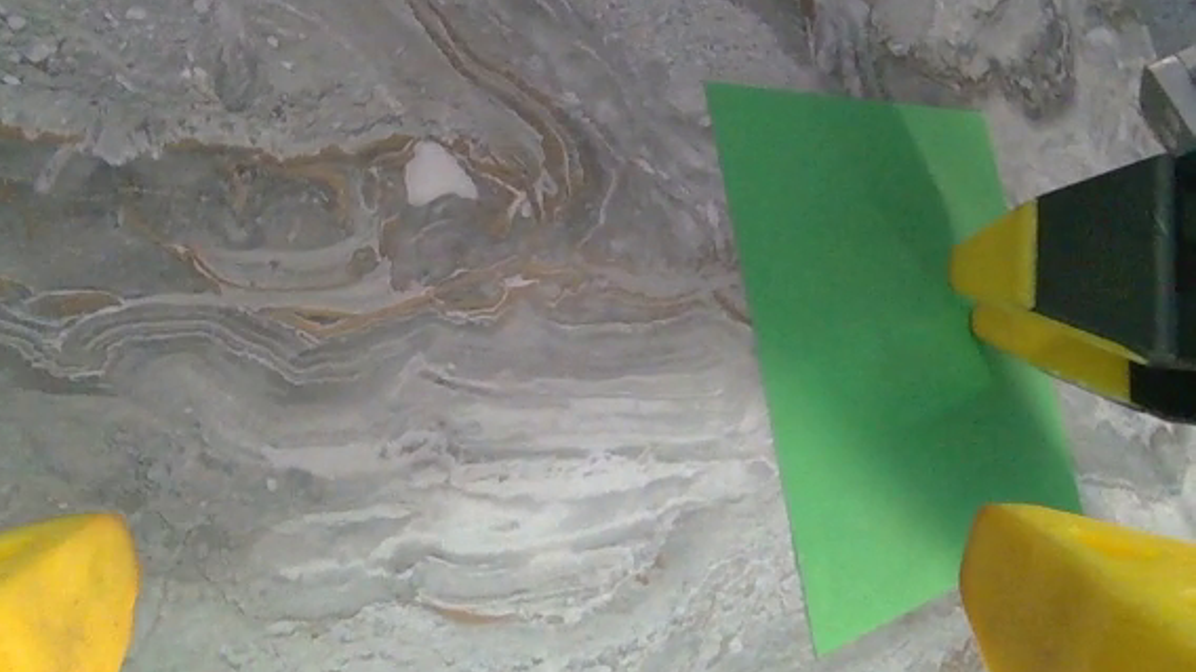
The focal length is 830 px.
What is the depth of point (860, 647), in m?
0.276
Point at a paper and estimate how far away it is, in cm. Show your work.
Position in the image: (908, 424)
Edges: (855, 102), (949, 591)
Size in pixels = sqrt((949 - 855)^2 + (591 - 102)^2) = 498 px
True size ≈ 19.5 cm
Distance from the camera = focal length * true size / size in pixels = 830 * 19.5 / 498 = 32.5 cm
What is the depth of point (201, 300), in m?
0.185
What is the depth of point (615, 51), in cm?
27.5
